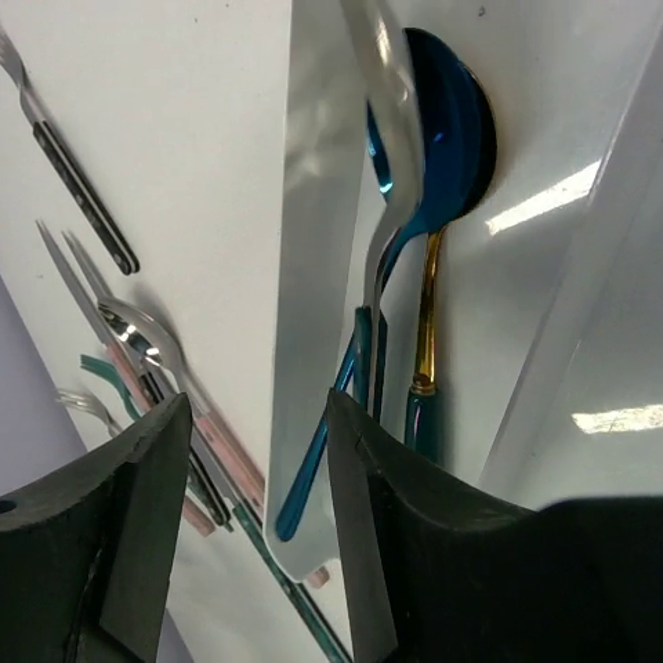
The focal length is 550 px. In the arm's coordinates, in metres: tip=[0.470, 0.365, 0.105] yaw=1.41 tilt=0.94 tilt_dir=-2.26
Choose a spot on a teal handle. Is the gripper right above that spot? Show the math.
Teal handle: at (423, 428)
Where the gripper would land: (372, 352)
Offset right in the picture ≈ 0.016 m
Offset up in the picture ≈ -0.027 m
Picture right, in the arm's axes = (cos(yaw), sin(yaw)) = (cos(1.41), sin(1.41)) = (0.160, 0.987)
Picture up, in the arm's axes = (-sin(yaw), cos(yaw)) = (-0.987, 0.160)
Move = offset right * picture right + offset up * picture up = 0.016 * (0.160, 0.987) + (-0.027) * (-0.987, 0.160) = (0.029, 0.011) m
Target = tip + move = (0.470, 0.365) + (0.029, 0.011) = (0.499, 0.376) m
Length of the move = sqrt(0.029^2 + 0.011^2) = 0.031 m
Lined up (within 0.02 m)? 0.031 >= 0.02, so no
